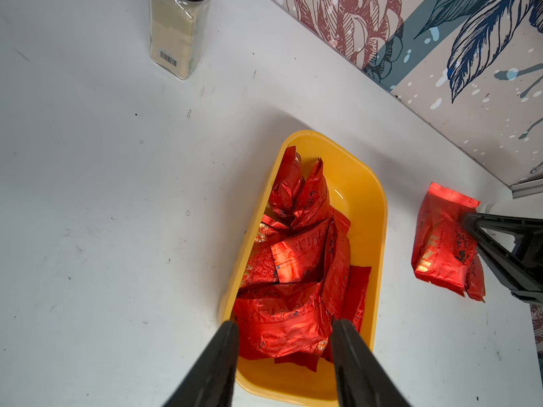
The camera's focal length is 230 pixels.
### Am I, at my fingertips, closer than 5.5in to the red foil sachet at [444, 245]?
no

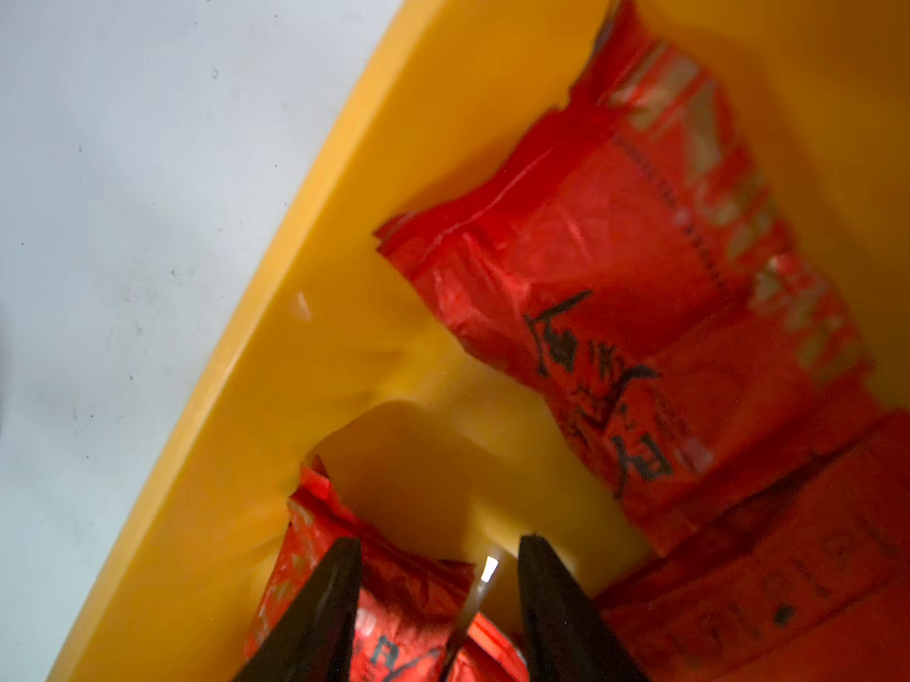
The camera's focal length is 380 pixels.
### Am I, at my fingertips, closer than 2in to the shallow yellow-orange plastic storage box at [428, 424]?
yes

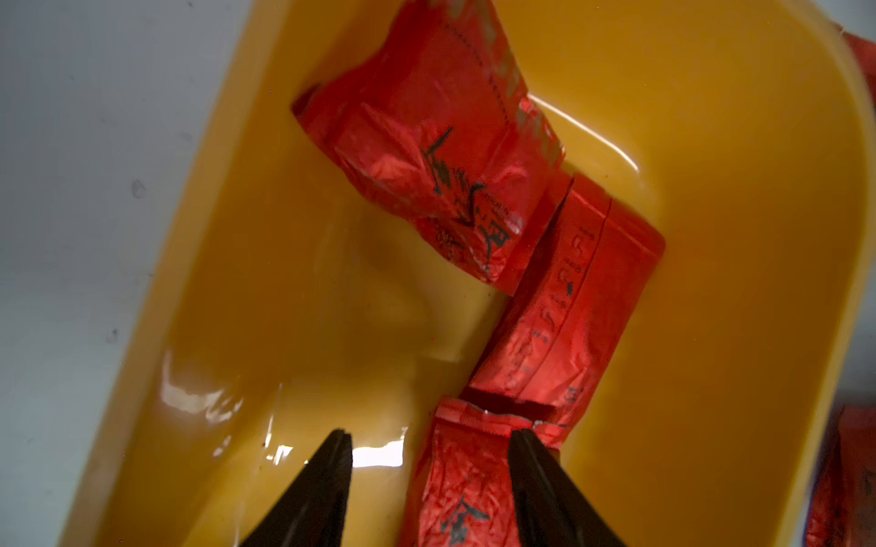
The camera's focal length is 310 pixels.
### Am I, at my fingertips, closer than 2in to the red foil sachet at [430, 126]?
no

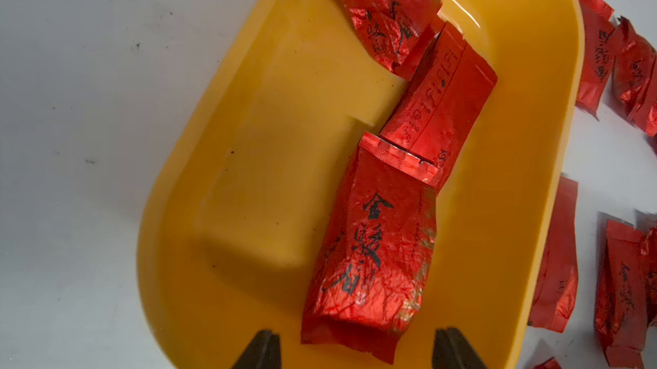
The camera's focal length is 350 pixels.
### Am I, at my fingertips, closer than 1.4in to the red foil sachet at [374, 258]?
no

